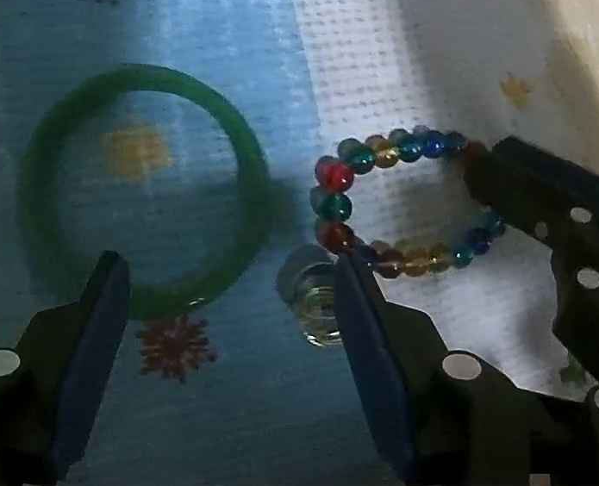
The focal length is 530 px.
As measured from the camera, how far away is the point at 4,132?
0.134 metres

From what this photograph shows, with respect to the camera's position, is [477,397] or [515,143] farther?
[515,143]

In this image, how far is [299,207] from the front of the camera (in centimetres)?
16.0

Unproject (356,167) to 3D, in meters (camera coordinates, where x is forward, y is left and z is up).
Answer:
(0.165, -0.018, 0.023)

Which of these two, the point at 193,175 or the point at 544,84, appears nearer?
the point at 193,175

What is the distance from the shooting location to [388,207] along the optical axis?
0.553 feet

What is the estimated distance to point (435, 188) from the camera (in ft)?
0.570

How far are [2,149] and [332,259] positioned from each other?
0.104 m

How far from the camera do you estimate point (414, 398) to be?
8.1 centimetres

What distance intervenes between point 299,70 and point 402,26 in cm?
4.4

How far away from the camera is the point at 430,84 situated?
0.174 metres

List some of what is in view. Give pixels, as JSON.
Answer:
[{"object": "green bangle", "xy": [144, 189]}]

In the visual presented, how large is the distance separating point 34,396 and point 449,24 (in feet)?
0.578

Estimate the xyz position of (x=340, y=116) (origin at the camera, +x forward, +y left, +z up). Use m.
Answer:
(0.165, -0.013, 0.040)

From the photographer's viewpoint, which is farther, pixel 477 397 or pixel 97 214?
pixel 97 214

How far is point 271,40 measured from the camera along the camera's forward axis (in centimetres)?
15.9

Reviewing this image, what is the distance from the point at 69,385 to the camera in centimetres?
7.9

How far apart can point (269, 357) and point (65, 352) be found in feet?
0.263
